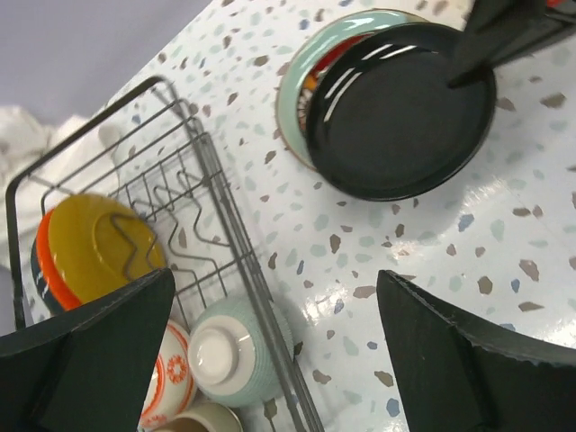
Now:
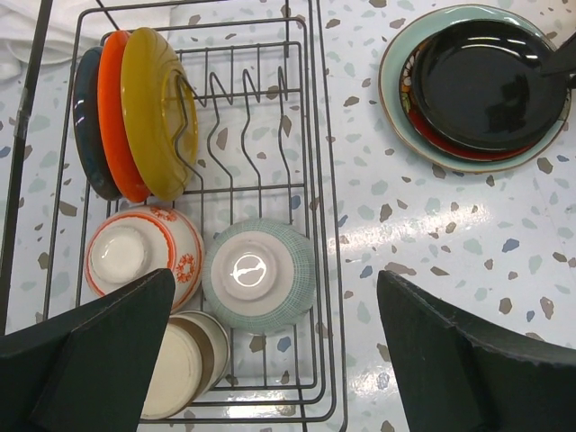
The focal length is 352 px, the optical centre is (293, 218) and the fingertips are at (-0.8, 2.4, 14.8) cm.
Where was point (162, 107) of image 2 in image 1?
[97, 253]
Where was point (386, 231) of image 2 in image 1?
[342, 260]
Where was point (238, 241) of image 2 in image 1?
[199, 331]
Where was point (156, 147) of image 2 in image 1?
[109, 286]
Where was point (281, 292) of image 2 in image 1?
[246, 363]
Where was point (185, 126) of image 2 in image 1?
[135, 251]
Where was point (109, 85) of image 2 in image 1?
[45, 258]
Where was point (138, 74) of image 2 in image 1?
[64, 240]
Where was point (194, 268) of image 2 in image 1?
[186, 365]
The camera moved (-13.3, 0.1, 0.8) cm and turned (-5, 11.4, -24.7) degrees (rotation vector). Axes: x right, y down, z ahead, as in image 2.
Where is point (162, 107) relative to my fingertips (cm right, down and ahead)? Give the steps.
Match in image 1: (97, 253)
Lens distortion: small
Without the rotation = (97, 253) rotated by (5, -11.4, 24.7) degrees = (4, 111)
Shift in x = 4 - 162 = -158 px
Pixels from centre = 4 - 293 = -289 px
Depth = (focal length * move right - pixels from centre * move ahead) / shift = (352 * (-13.3) - (-289) * 0.8) / (-158) = (-4681.6 - (-231.2)) / (-158) = -4450.4 / (-158) = 28.2 cm
Right of the camera ≈ -10.6 cm
Down from the camera ≈ -9.0 cm
From the fingertips = (right, down, depth) - fingertips = (-10.6, -9.0, 28.2) - (-0.8, 2.4, 14.8) = (-9.8, -11.4, 13.4) cm
Would the fingertips close on that exact spot? no
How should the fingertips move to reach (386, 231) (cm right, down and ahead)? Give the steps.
Match in image 1: (342, 260)
Lens distortion: small
Without the rotation = (342, 260) rotated by (5, -11.4, 24.7) degrees = (258, 231)
Shift in x = 258 - 386 = -128 px
Pixels from centre = 258 - 293 = -35 px
Depth = (focal length * move right - pixels from centre * move ahead) / shift = (352 * (-13.3) - (-35) * 0.8) / (-128) = (-4681.6 - (-28)) / (-128) = -4653.6 / (-128) = 36.4 cm
Right of the camera = (x - centre x) * depth / focal length = (386 - 293) * 36.4 / 352 = 9.6 cm
Down from the camera = (y - centre y) * depth / focal length = (231 - 218) * 36.4 / 352 = 1.3 cm
From the fingertips = (right, down, depth) - fingertips = (9.6, 1.3, 36.4) - (-0.8, 2.4, 14.8) = (10.4, -1.1, 21.6) cm
Would the fingertips close on that exact spot? no
